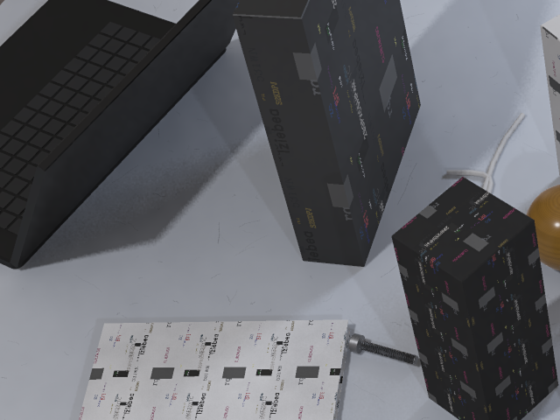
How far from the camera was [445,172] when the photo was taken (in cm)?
159.0

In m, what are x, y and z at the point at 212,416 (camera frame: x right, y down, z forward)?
(-0.054, 0.164, 1.442)

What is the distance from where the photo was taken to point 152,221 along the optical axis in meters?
1.621

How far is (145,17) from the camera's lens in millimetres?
1802

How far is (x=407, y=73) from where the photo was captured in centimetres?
160.4

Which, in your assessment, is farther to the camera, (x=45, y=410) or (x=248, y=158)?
(x=248, y=158)

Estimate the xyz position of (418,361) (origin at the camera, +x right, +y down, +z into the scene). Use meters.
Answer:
(0.111, 0.121, 1.453)

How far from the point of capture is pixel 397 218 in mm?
1564

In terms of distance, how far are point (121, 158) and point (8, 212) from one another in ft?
0.377

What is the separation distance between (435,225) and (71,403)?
38.0cm

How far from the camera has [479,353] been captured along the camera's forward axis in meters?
1.307

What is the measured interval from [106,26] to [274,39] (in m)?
0.476

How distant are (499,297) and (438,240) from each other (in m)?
0.061

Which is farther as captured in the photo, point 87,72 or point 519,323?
point 87,72

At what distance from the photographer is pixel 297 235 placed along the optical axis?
1528 millimetres

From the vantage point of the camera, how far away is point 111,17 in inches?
71.37

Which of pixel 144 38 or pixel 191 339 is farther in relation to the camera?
pixel 144 38

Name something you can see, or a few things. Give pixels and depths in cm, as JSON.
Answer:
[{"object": "laptop", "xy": [70, 83], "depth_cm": 175.4}]
